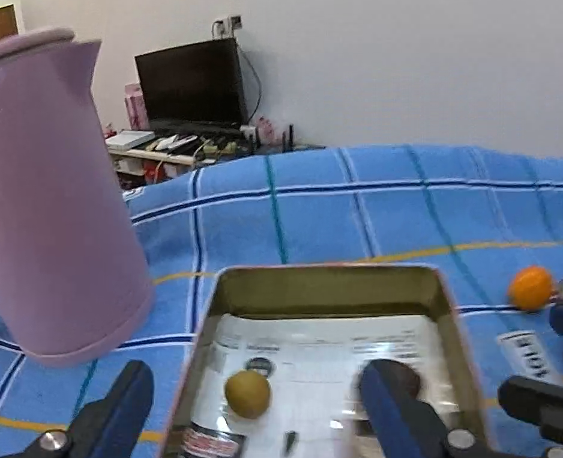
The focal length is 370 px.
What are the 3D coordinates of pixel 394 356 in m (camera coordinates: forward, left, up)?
(0.219, -0.074, -0.080)

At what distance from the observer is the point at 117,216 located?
247 millimetres

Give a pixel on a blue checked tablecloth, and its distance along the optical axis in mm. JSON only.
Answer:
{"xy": [327, 208], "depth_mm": 343}

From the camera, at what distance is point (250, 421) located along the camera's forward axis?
18.6cm

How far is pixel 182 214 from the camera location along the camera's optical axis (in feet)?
1.146

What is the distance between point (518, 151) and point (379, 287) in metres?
1.281

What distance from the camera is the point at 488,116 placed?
117.5cm

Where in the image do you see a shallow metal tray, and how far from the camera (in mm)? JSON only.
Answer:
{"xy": [329, 282], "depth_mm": 243}

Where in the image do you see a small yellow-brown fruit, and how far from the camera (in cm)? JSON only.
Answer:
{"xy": [248, 393], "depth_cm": 18.5}

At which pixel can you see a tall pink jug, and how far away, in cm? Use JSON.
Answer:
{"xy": [25, 198], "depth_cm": 17.9}

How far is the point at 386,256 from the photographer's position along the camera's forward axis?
1.034 feet

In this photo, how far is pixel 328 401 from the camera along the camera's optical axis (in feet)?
0.645

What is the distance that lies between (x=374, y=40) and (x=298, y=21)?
1.185 feet

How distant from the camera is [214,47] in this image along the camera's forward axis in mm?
1576

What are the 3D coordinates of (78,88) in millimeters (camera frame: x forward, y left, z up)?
(193, 124, 92)

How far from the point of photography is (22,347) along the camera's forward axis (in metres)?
0.227

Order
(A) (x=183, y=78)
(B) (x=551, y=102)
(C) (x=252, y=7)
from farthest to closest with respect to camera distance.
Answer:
(A) (x=183, y=78) > (C) (x=252, y=7) > (B) (x=551, y=102)

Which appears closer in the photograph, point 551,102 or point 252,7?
point 551,102

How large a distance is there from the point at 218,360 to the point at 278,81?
1.620 meters

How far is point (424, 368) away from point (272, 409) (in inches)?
3.88
